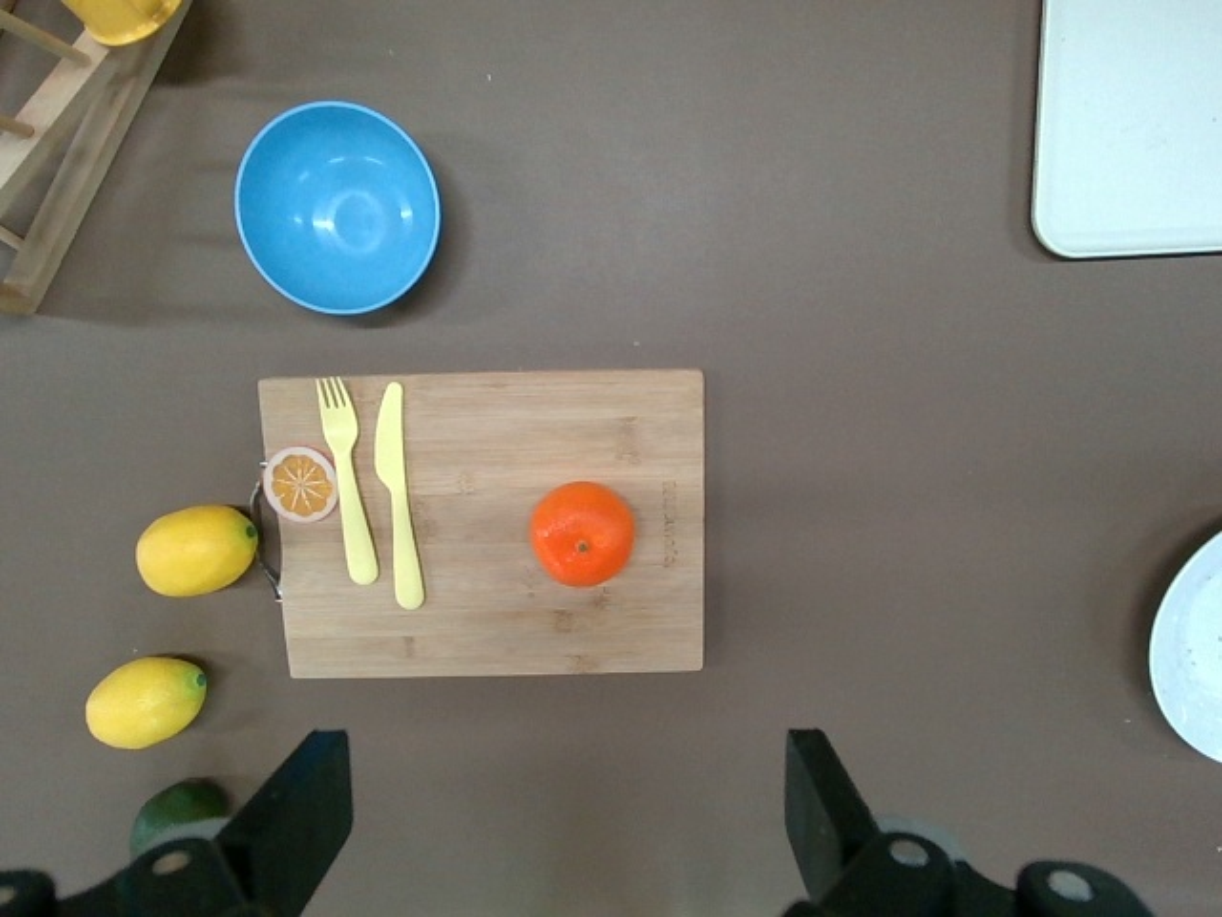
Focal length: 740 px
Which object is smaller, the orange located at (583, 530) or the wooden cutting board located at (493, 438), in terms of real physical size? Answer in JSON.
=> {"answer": "orange"}
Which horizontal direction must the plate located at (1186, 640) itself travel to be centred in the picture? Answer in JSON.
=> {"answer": "left"}
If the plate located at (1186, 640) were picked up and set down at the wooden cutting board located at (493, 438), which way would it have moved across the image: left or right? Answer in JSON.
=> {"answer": "left"}
